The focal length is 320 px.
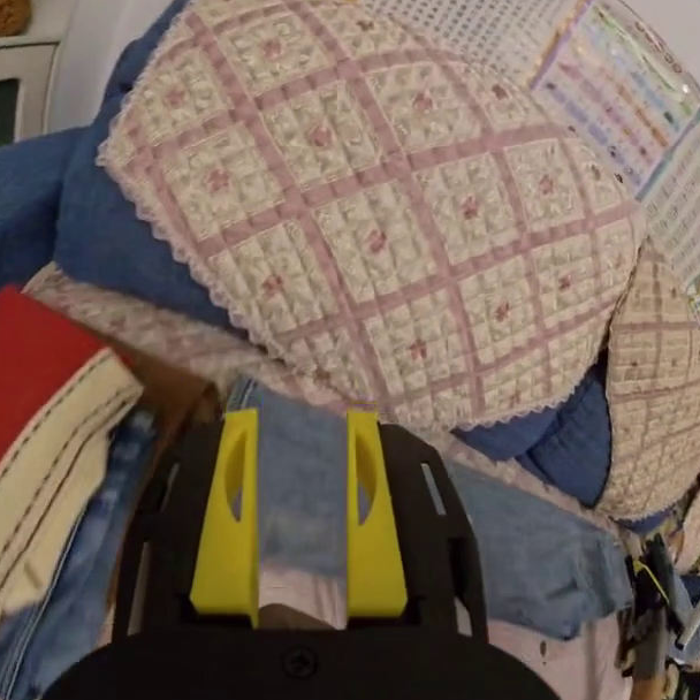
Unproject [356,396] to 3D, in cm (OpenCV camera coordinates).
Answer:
(1.2, 8.4, 58.9)

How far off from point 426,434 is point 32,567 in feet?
2.060

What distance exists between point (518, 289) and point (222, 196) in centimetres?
50.2

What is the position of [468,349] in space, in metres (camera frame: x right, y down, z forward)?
(0.208, -0.006, 0.559)

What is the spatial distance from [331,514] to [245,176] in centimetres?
51.6

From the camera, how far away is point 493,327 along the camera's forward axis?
1.816 feet

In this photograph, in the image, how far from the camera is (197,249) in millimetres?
440

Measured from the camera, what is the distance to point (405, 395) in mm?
583

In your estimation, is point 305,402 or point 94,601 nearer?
point 94,601

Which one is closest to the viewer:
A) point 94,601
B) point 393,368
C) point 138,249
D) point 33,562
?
point 33,562

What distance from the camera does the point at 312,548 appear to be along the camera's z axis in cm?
38.7

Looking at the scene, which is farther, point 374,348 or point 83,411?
point 374,348

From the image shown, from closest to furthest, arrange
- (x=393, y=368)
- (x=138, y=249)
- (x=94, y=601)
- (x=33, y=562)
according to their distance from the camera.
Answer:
(x=33, y=562) < (x=94, y=601) < (x=138, y=249) < (x=393, y=368)

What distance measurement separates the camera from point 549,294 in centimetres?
55.9

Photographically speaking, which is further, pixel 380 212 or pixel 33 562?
pixel 380 212

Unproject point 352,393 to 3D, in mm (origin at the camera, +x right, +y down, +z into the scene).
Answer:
(6, 78, 587)

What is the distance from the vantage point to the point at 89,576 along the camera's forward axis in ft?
0.678

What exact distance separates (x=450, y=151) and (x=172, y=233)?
17.49 inches

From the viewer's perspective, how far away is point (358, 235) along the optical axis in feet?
1.571

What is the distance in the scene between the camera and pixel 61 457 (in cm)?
22.1

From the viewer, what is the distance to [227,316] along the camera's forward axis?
0.491 m

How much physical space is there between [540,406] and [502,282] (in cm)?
28.8

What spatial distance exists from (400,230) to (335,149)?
157mm
